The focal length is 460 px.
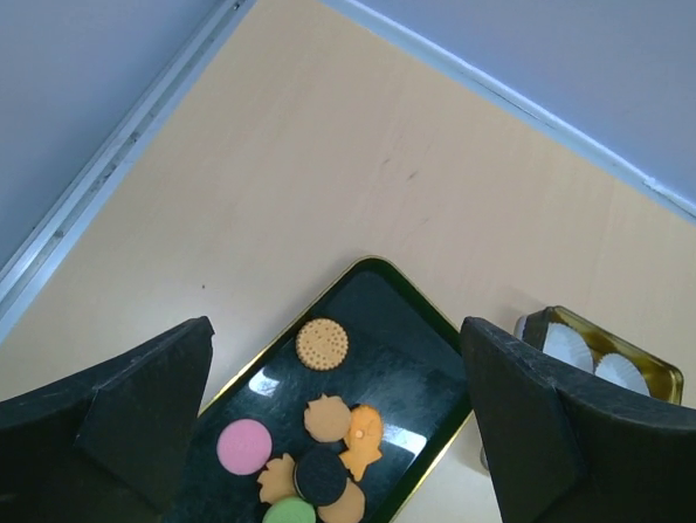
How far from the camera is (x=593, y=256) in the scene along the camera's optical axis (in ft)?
1.81

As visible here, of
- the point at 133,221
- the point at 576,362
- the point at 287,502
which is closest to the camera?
the point at 287,502

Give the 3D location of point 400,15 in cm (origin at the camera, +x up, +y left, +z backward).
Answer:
(30.6, -6.6, -57.6)

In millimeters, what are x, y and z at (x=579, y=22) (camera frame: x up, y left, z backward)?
(257, -250, -493)

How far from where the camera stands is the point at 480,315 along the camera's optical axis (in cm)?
48.8

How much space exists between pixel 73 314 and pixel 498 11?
537mm

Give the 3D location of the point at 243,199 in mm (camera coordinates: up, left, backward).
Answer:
(62, 104, -460)

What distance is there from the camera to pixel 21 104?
1.115 ft

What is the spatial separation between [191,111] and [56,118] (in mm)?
128

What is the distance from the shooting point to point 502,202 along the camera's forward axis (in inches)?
21.35

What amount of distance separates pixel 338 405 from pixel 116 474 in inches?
12.85

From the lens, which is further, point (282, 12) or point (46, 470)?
point (282, 12)

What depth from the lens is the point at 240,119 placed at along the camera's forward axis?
48.7cm

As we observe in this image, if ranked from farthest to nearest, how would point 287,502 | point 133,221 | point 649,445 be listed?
point 133,221 → point 287,502 → point 649,445

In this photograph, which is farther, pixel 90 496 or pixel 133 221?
pixel 133 221

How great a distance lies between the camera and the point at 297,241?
1.512ft

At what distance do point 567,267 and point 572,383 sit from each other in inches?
19.78

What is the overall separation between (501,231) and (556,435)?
18.78 inches

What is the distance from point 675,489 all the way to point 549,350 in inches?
18.25

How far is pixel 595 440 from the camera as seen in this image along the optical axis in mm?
66

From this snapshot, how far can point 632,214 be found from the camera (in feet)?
1.94

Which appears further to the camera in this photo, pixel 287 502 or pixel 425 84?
pixel 425 84

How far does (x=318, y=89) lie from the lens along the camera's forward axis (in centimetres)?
52.4
